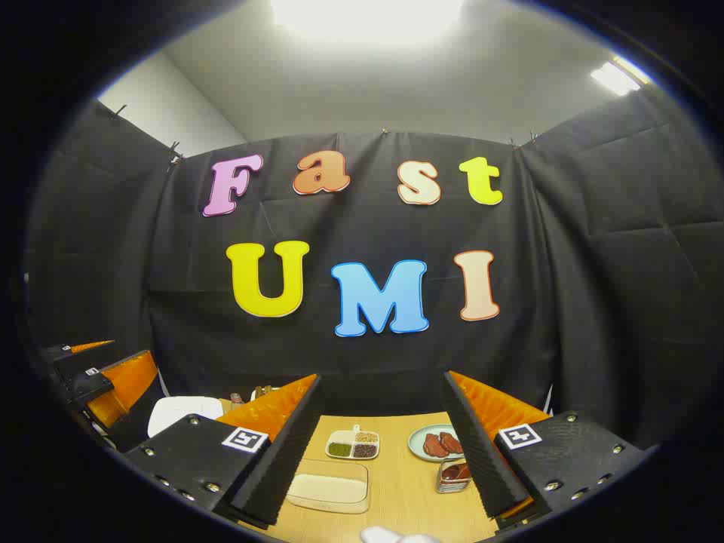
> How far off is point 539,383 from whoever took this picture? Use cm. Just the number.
71.7
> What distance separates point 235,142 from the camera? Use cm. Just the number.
193.0
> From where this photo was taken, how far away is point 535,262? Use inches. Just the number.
33.9
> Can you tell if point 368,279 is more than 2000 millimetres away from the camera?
Nope
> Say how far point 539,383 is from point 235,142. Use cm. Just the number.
317.1
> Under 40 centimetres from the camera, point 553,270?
Nope
